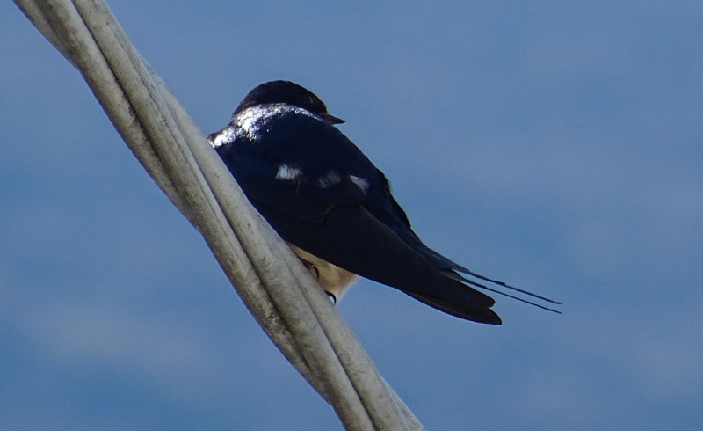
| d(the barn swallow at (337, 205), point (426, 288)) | 2.6 inches |
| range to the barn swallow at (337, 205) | 23.2 inches |
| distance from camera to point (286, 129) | 24.6 inches |
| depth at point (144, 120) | 16.2 inches |
